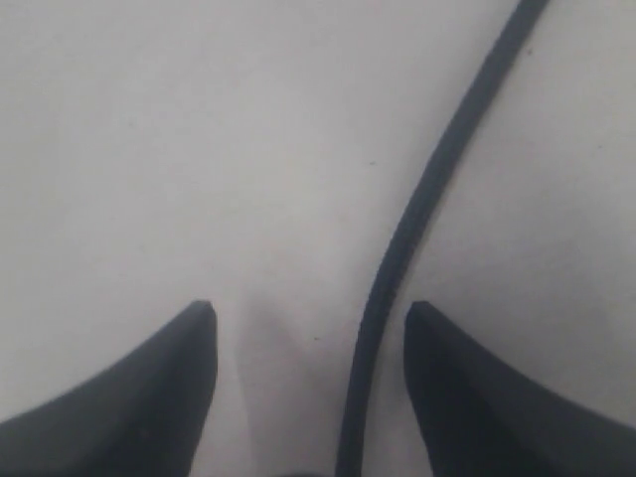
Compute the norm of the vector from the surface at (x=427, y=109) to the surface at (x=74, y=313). 0.122 m
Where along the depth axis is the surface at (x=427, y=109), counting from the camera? 0.127 m
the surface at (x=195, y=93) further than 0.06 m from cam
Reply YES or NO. YES
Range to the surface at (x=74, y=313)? 0.153 m
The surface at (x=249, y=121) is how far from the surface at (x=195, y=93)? 0.021 m
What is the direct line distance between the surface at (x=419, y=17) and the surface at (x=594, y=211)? 0.065 m
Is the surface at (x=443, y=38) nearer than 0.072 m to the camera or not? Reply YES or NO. NO
